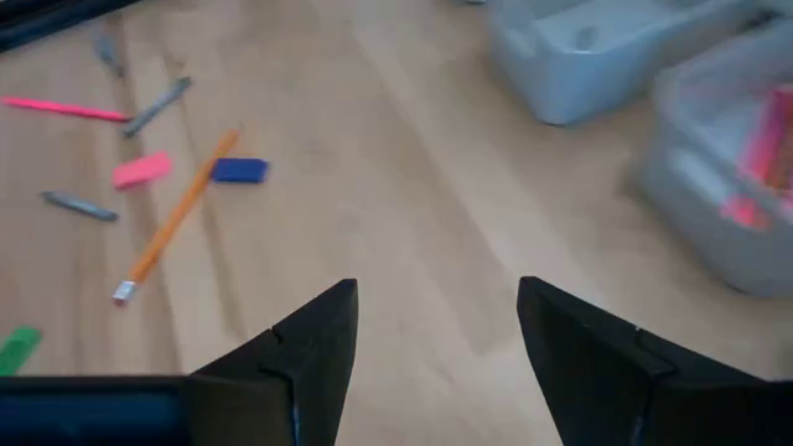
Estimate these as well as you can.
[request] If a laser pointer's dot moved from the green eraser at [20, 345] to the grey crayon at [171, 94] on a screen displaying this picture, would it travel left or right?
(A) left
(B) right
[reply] B
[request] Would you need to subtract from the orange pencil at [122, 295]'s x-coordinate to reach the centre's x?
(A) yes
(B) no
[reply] B
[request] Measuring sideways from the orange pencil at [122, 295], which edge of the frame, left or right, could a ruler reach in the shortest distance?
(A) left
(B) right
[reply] A
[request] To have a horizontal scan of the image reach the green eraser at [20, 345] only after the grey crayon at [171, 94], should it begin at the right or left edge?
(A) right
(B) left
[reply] A
